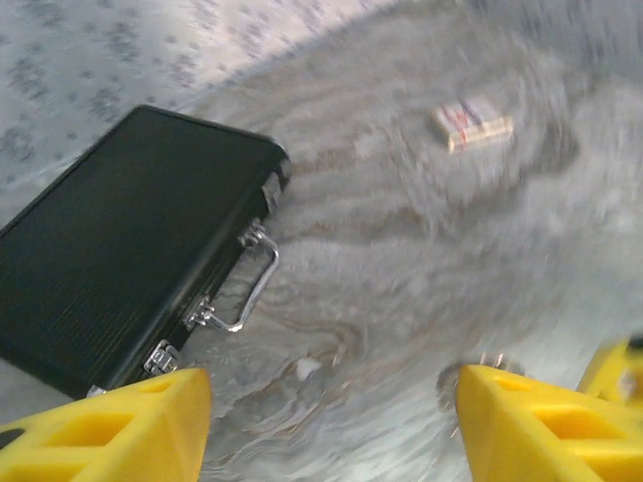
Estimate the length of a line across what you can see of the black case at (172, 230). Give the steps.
Actual span ≈ 29.2 cm
Endpoints: (22, 368), (271, 140)
Apparent span = √((271 - 22)² + (368 - 140)²) = 338 px
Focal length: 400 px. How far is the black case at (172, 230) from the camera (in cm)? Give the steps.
Distance from the camera = focal length × actual span / apparent span = 400 × 29.2 / 338 = 34.6 cm
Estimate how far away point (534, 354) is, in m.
0.341
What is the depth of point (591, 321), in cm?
35.6
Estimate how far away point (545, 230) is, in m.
0.414
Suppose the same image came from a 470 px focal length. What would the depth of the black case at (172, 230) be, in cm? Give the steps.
Distance from the camera = focal length × actual span / apparent span = 470 × 29.2 / 338 = 40.6 cm
